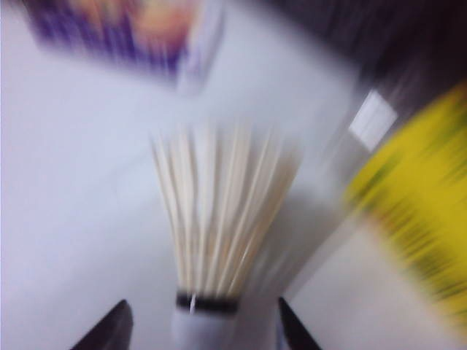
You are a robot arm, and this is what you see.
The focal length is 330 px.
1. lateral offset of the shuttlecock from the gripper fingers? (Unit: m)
0.003 right
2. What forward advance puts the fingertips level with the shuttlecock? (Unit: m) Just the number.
0.044
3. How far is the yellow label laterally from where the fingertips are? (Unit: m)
0.078 right
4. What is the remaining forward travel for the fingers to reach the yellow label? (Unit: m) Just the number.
0.051
